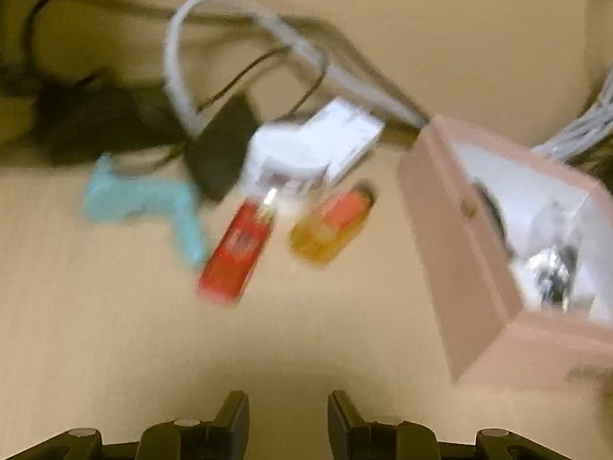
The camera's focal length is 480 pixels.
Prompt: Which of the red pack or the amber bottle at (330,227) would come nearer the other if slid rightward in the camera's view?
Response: The red pack

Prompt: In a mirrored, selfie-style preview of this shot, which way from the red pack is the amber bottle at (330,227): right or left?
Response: Left

